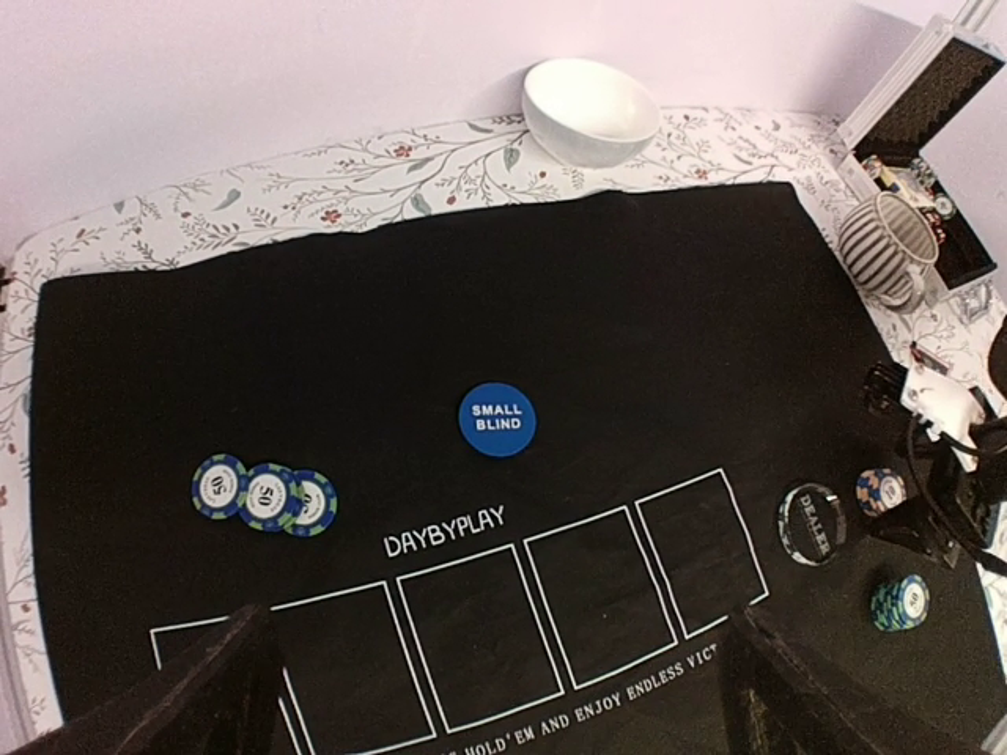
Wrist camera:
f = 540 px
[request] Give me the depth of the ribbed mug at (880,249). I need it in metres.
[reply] It's about 0.398 m away.
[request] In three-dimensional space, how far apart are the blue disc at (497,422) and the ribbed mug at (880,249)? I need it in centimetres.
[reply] It's about 38.3 cm.
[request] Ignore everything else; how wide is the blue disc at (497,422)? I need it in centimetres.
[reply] Maybe 4.9 cm.
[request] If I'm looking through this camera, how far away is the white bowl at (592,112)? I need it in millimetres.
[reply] The depth is 443 mm.
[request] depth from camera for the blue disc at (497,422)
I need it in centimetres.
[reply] Roughly 33.3 cm from the viewpoint.
